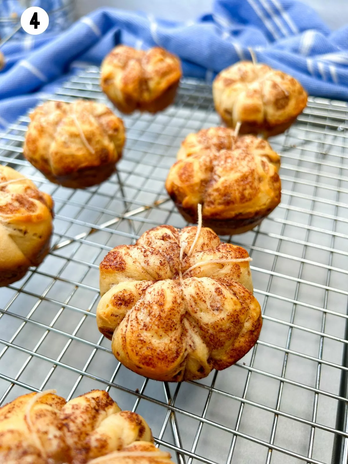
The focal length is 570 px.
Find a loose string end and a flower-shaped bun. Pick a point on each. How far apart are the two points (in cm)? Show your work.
Loose string end: at (197, 229), depth ≈ 29.6 cm
Flower-shaped bun: at (178, 303), depth ≈ 26.8 cm
Difference across the image ≈ 3.6 cm
Depth difference = 29.6 − 26.8 = 2.8 cm
Distance = √(difference across the image² + depth difference²) = √(3.6² + 2.8²) = 4.6 cm
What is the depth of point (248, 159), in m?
0.322
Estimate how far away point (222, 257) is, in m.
0.287
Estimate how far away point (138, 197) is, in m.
0.396
